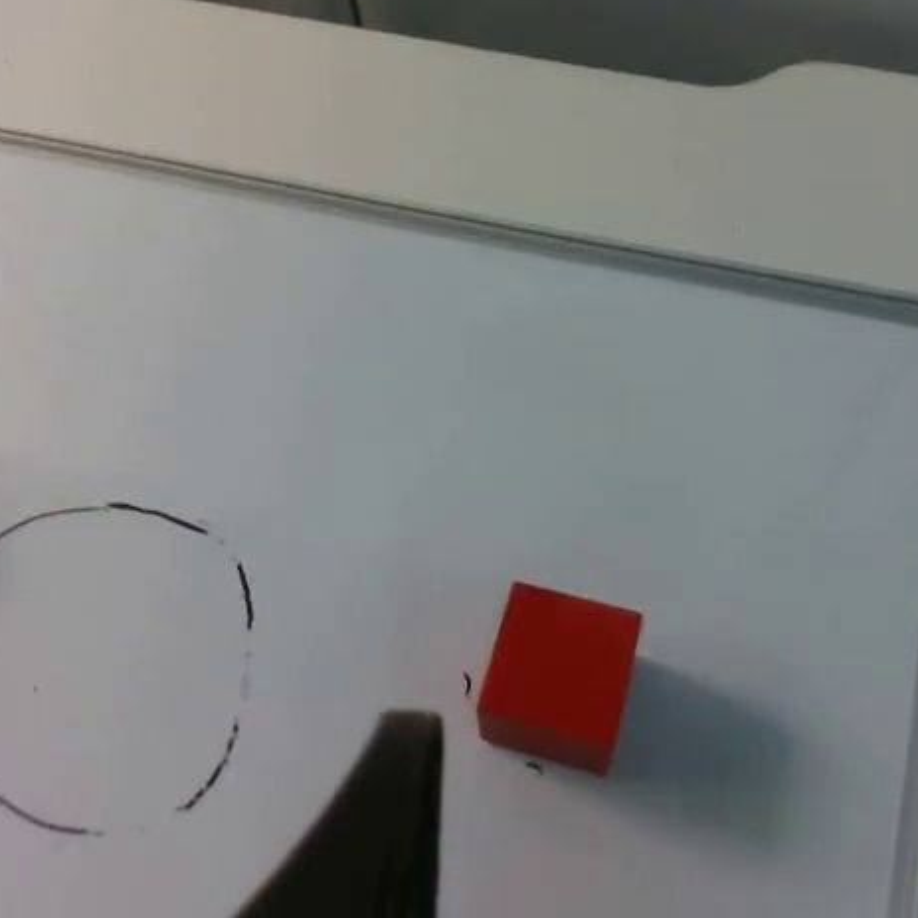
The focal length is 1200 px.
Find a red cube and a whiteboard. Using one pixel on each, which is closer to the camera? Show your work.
Red cube: at (560, 669), depth ≈ 42.3 cm
Whiteboard: at (402, 418), depth ≈ 53.6 cm
Comparison: 42.3 < 53.6
Answer: red cube
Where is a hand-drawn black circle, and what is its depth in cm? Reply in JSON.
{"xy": [107, 507], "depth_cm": 52.3}
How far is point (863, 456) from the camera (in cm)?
51.5
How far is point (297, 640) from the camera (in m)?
0.490
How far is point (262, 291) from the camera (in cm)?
57.3
